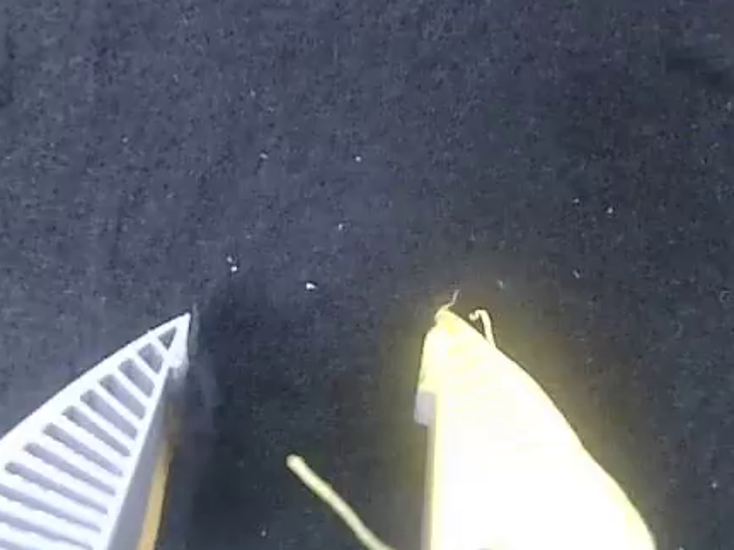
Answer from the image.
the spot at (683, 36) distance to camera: 0.151 m
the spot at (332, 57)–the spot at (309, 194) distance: 0.026 m
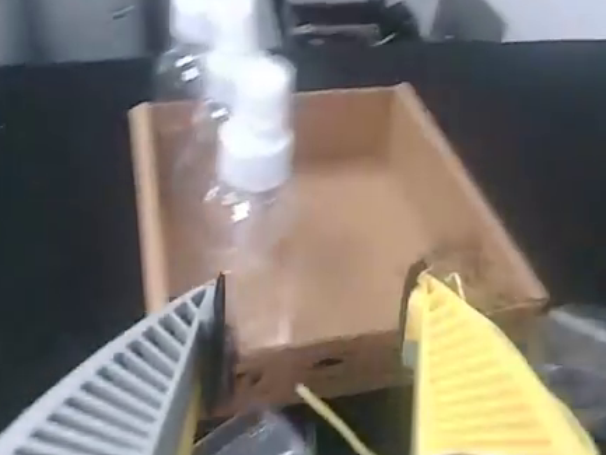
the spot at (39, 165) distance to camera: 0.359 m
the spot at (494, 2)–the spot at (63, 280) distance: 1.117 m
